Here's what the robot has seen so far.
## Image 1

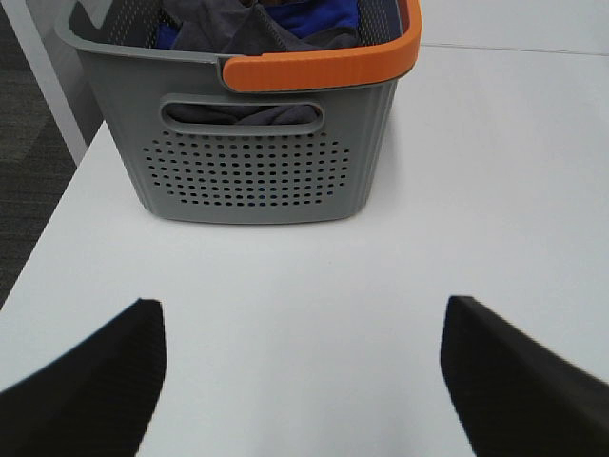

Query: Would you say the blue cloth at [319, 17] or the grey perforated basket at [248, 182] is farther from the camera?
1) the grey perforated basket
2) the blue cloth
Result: 2) the blue cloth
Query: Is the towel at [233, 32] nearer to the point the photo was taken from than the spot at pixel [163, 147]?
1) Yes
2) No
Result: 2) No
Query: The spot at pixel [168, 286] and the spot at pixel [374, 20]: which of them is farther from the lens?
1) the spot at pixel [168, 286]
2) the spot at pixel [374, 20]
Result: 2) the spot at pixel [374, 20]
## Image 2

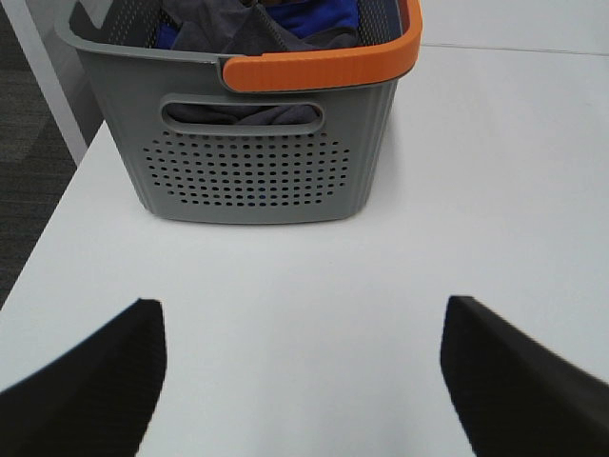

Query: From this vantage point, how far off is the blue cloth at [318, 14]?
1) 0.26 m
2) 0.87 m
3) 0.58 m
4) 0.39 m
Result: 3) 0.58 m
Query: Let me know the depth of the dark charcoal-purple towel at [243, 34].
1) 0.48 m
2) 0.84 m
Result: 1) 0.48 m
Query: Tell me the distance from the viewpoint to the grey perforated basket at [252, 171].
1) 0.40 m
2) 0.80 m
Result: 1) 0.40 m
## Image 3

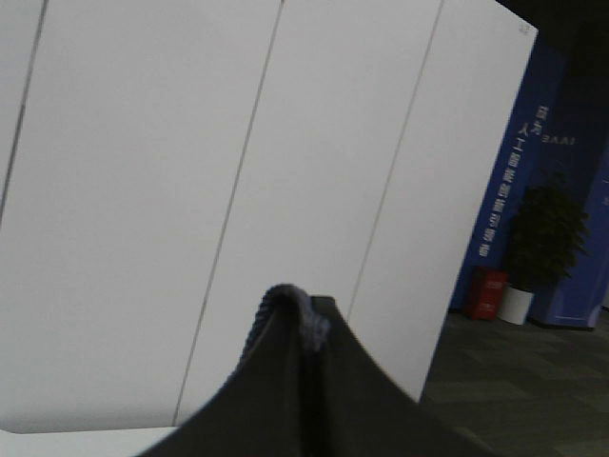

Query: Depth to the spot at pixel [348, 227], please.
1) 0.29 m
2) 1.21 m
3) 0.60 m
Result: 2) 1.21 m
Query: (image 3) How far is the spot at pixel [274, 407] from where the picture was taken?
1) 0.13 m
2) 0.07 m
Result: 2) 0.07 m
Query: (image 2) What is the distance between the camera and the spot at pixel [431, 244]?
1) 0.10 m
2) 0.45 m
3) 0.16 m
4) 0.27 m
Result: 2) 0.45 m
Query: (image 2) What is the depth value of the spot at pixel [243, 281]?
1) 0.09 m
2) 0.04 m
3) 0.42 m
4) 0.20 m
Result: 3) 0.42 m
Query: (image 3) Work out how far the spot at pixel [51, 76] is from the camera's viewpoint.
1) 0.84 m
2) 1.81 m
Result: 1) 0.84 m
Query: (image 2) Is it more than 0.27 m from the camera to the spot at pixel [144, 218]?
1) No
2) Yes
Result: 2) Yes
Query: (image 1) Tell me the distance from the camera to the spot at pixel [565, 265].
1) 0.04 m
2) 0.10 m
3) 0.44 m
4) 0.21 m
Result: 3) 0.44 m
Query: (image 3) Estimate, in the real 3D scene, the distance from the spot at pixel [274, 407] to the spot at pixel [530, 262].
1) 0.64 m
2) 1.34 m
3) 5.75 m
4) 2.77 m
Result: 3) 5.75 m
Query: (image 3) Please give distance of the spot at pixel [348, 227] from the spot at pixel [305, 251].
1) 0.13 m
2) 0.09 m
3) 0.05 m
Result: 1) 0.13 m
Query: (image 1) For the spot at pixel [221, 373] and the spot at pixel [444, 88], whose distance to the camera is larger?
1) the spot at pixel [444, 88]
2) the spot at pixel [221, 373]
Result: 1) the spot at pixel [444, 88]
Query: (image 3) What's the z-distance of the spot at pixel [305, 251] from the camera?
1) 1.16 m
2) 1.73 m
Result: 1) 1.16 m
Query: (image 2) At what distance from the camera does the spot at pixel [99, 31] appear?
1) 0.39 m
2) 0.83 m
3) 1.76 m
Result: 1) 0.39 m
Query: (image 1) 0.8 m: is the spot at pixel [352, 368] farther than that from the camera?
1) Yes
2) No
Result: 2) No
